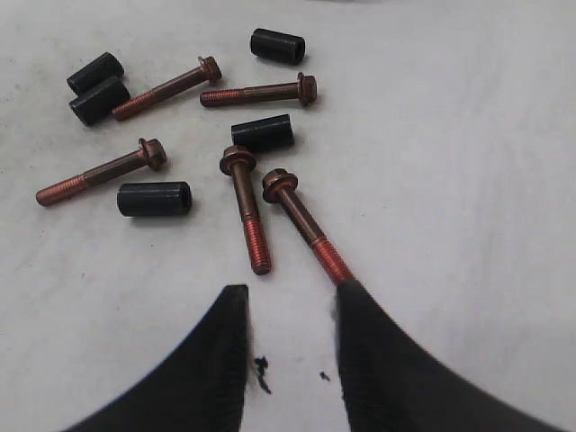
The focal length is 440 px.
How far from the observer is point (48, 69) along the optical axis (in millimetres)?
317

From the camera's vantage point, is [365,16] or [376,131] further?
[365,16]

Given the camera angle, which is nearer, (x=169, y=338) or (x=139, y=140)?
(x=169, y=338)

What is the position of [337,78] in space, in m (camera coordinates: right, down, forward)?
(0.029, -0.074, 0.277)

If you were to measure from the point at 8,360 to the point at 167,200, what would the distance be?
0.097 m

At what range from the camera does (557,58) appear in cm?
26.3

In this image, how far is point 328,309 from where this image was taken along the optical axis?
191 mm

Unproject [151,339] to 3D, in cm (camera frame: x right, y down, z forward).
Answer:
(-6.0, 6.2, 19.2)

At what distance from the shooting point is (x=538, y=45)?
0.272m

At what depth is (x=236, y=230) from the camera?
220mm

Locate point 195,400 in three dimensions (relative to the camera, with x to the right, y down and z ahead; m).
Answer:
(-0.015, 0.033, 0.071)

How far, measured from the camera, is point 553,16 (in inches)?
11.23

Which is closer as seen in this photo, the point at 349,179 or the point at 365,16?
the point at 349,179

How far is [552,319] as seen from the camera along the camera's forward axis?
0.177 metres

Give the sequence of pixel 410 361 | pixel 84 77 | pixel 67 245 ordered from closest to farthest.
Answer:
pixel 410 361 → pixel 67 245 → pixel 84 77

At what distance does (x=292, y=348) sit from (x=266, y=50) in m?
0.192

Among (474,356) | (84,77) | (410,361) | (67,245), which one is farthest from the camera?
(84,77)

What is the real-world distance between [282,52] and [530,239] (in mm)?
181

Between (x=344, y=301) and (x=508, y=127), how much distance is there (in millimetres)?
177

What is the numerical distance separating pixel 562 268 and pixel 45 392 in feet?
0.733

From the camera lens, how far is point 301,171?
0.237m

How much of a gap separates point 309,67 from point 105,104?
130 millimetres

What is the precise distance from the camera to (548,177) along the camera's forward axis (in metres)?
0.216
